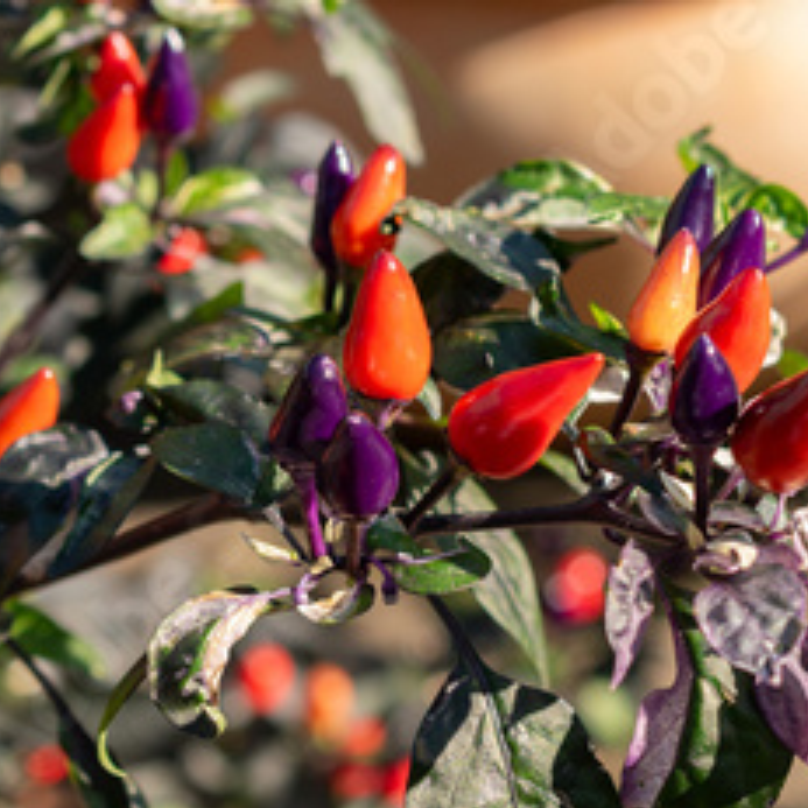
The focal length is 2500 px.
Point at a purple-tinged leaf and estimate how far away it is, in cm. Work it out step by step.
Position in the image: (631, 606)
Edge pixels: (617, 687), (638, 547)
Size in the image = √((638 - 617)² + (687 - 547)²) = 142 px
Physical size ≈ 1.8 cm
Distance from the camera = focal length × physical size / size in the image = 2500 × 1.8 / 142 = 31.7 cm
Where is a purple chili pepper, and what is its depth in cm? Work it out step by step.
Position in the image: (173, 89)
Edge pixels: (169, 29), (169, 141)
Size in the image = 141 - 29 = 112 px
Physical size ≈ 1.8 cm
Distance from the camera = focal length × physical size / size in the image = 2500 × 1.8 / 112 = 40.2 cm
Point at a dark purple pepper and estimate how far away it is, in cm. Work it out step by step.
Position in the image: (330, 201)
Edge pixels: (323, 271), (337, 141)
Size in the image = √((337 - 323)² + (271 - 141)²) = 131 px
Physical size ≈ 1.9 cm
Distance from the camera = focal length × physical size / size in the image = 2500 × 1.9 / 131 = 36.3 cm
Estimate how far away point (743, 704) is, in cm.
31.9
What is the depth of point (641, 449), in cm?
32.4
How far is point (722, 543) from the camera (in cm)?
31.1
